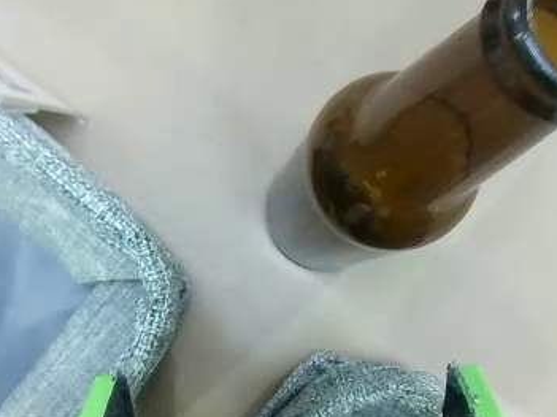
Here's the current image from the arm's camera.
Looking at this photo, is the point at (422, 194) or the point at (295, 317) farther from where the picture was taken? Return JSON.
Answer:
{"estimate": "point at (295, 317)"}
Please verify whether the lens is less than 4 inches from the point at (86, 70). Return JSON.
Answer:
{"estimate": false}
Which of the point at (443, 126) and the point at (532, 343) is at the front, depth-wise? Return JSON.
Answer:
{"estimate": "point at (443, 126)"}
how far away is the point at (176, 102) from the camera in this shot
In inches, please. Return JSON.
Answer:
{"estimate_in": 10.6}
